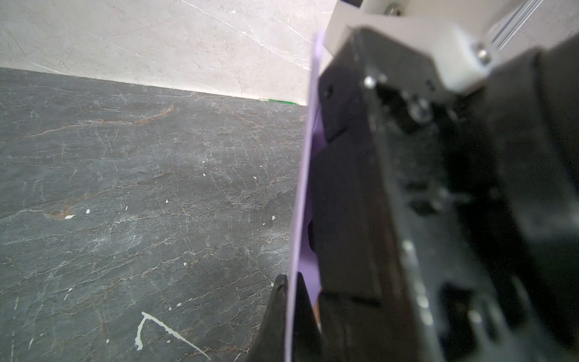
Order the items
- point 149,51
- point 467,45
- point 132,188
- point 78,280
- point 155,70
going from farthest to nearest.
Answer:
point 155,70 → point 149,51 → point 132,188 → point 78,280 → point 467,45

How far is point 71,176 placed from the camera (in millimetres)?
237

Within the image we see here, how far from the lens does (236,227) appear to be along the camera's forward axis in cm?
25.1

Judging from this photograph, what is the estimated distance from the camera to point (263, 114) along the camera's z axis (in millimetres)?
436

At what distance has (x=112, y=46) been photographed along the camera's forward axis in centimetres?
35.9

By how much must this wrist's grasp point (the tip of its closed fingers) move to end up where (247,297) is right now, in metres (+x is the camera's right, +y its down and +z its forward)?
(-0.042, 0.067, 0.110)

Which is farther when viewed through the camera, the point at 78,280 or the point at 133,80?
the point at 133,80

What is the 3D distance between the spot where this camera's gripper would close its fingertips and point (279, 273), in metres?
0.146

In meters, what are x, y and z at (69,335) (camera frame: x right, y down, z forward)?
(-0.169, 0.118, 0.156)

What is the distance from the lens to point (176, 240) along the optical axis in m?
0.222

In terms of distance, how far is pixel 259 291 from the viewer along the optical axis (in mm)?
212

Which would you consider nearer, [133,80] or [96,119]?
[96,119]

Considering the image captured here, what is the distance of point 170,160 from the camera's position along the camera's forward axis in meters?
0.292

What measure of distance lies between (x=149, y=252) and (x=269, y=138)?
0.251 meters

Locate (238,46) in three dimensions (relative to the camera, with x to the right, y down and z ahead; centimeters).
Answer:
(-10.4, -24.3, 41.8)

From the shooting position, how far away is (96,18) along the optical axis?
33.0cm

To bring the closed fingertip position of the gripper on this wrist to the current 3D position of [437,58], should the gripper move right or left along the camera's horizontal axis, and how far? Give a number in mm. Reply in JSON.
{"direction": "right", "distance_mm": 34}

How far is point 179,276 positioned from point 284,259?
4.37 inches

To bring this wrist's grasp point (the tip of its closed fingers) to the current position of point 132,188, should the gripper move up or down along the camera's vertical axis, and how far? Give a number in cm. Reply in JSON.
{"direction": "up", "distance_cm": 3.2}

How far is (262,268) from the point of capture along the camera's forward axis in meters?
0.228

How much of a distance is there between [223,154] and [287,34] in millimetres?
283

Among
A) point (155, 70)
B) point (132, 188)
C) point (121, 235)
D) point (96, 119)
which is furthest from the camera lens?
point (155, 70)

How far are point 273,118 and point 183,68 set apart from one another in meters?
0.206

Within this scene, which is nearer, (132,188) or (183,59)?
(132,188)

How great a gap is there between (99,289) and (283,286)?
0.196 meters

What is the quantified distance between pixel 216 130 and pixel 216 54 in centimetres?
16.6

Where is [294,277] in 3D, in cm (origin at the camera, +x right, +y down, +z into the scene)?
(0.2, 4.2, 8.6)
